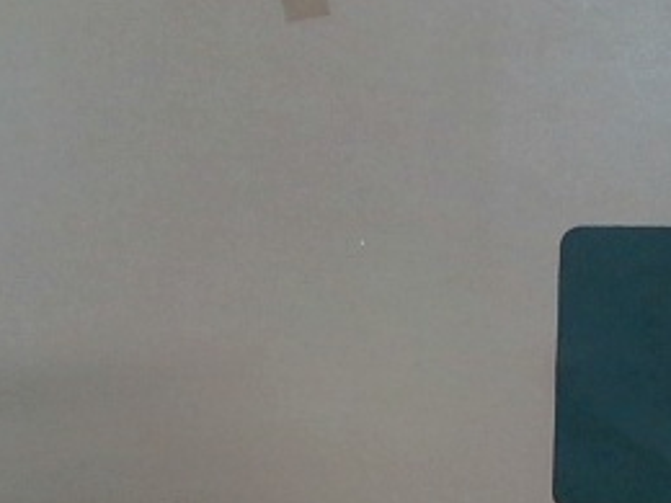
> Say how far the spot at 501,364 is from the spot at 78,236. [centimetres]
Roughly 24.4 cm in a straight line.
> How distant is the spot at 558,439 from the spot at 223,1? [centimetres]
I'd say 30.1 cm.
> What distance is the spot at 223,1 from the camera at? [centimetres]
It's about 54.5 cm away.
